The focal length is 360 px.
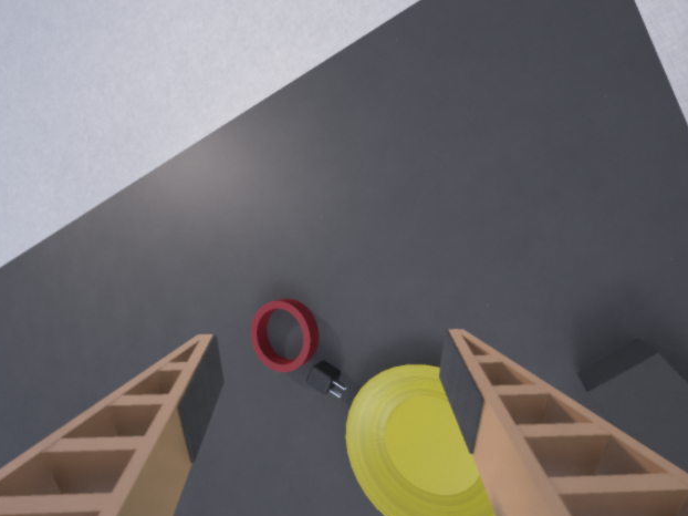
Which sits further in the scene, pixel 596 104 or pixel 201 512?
pixel 201 512

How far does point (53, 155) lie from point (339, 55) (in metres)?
1.995

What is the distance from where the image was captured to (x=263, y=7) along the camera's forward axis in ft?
4.029

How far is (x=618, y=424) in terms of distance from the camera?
0.302 m

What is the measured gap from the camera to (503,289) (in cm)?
38.4

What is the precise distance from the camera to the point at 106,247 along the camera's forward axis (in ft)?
2.194

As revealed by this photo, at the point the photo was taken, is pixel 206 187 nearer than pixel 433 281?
No

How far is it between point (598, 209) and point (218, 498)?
659mm

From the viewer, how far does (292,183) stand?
0.492m

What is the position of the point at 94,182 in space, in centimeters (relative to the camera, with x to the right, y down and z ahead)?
(-116.4, -35.4, 165.7)

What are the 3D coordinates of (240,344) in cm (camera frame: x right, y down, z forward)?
(-15.7, 13.2, 53.9)

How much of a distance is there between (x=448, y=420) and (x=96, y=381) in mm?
669

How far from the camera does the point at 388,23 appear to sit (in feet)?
1.402

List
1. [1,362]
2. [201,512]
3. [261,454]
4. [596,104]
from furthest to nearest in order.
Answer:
[1,362]
[201,512]
[261,454]
[596,104]

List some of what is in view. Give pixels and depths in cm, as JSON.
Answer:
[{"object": "plate", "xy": [414, 451], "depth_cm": 42.7}, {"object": "plug", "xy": [324, 378], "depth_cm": 44.1}, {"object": "box", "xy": [647, 401], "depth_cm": 29.3}]

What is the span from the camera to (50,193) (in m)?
1.814

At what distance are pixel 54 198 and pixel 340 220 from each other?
199.5cm

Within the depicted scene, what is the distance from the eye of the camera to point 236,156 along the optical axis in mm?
532
